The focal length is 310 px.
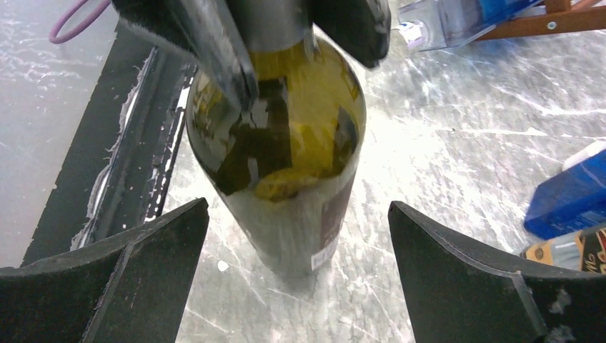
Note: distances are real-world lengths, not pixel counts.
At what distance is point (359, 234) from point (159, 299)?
236mm

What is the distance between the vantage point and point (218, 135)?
0.11 meters

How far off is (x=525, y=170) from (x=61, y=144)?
0.53 metres

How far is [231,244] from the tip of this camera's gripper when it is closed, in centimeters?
18.3

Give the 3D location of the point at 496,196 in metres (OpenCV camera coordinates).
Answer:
(0.204, 0.028, 0.334)

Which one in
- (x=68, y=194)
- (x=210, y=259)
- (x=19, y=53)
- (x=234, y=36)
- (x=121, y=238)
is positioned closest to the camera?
(x=234, y=36)

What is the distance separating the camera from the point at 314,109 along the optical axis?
10.1 cm

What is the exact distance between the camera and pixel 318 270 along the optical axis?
29.7 cm

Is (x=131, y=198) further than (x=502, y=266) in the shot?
Yes

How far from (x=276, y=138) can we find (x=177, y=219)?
0.05 meters

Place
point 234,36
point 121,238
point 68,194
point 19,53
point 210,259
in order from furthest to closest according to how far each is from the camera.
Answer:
point 19,53, point 68,194, point 210,259, point 121,238, point 234,36

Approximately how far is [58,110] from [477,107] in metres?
0.51

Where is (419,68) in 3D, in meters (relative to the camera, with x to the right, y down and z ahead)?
(0.145, -0.133, 0.406)

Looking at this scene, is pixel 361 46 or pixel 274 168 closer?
pixel 361 46

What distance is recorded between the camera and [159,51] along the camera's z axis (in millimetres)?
408

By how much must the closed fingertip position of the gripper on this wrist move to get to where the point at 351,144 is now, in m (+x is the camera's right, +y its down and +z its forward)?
(0.021, -0.028, -0.038)

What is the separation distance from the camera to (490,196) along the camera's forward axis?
0.33 metres

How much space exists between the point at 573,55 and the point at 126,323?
56.9 centimetres

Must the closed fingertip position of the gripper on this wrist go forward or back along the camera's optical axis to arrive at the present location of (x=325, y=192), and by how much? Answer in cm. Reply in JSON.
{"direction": "back", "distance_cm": 3.0}

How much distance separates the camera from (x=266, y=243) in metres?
0.17

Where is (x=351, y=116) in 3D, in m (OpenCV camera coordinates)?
(0.015, -0.019, 0.110)

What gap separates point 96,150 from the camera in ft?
1.13

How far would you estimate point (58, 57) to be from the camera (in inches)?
15.83

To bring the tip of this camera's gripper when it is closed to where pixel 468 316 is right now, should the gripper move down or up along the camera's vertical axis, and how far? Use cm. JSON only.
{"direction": "down", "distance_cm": 1.7}

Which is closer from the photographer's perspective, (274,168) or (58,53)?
(274,168)

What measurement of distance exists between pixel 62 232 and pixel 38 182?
6.9 cm

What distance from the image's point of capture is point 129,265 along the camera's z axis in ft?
0.28
